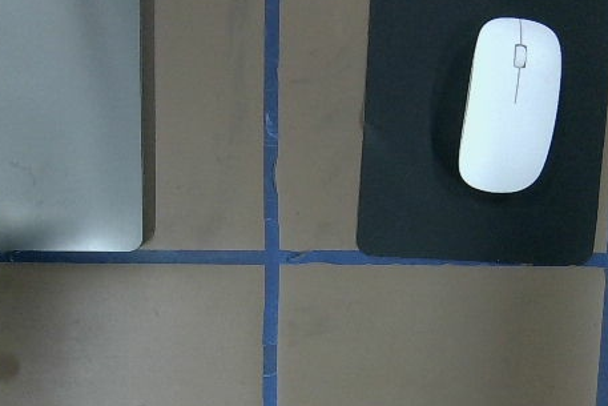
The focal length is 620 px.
how big is the mouse lengthwise
Measure in cm. Just the number.
Answer:
11.3
What's the minimum gripper opening that fits around the mouse? Measure in cm. Just the number.
Answer:
5.9
How far does the mouse lie from the point of view of this shot? Measure in cm. Just the number.
Answer:
39.4
